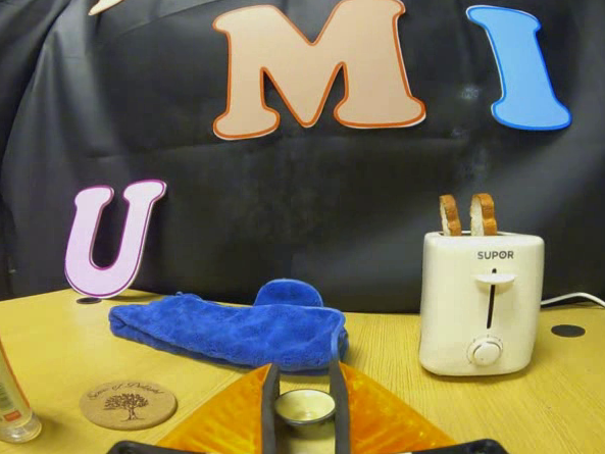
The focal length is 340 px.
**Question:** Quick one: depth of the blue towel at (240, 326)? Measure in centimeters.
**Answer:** The estimated depth of the blue towel at (240, 326) from the camera is 40.8 cm.

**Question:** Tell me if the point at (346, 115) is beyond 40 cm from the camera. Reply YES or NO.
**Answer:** YES.

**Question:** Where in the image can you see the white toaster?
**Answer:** (482, 300)

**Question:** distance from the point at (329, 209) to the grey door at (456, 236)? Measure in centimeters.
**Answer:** I can't spot any grey door.

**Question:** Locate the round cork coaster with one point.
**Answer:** (129, 404)

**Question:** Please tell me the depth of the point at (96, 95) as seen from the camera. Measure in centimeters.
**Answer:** The range from the camera to the point at (96, 95) is 69.8 cm.

